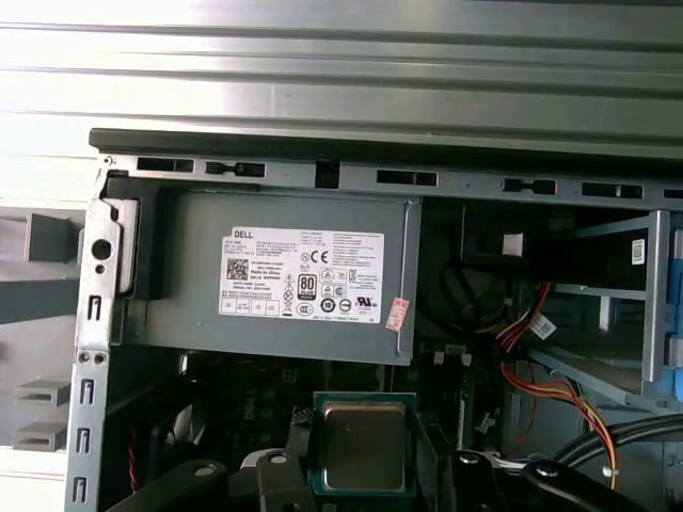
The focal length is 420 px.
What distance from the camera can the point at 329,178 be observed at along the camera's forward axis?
0.194 metres

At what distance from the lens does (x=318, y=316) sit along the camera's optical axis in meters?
0.202

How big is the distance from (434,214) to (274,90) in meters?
0.176

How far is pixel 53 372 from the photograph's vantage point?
362mm

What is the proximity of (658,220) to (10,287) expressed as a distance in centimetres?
38.7

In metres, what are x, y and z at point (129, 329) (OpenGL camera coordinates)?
(-0.104, -0.033, -0.205)

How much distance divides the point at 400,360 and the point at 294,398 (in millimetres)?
170

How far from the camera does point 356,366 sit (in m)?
0.341

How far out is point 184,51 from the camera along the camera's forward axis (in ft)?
1.217

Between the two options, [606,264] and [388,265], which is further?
[606,264]

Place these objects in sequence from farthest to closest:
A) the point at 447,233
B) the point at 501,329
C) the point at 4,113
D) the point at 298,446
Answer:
the point at 4,113 > the point at 447,233 > the point at 501,329 > the point at 298,446

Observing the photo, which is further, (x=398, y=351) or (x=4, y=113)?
(x=4, y=113)

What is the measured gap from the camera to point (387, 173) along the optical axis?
0.632 ft

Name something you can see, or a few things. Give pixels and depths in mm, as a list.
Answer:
- cpu (363, 442): 151 mm

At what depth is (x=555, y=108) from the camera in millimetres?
354

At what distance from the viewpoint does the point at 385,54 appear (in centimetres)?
36.2

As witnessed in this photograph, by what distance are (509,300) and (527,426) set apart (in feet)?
0.364

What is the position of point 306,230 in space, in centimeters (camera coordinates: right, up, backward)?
(-1.7, 1.5, -20.3)
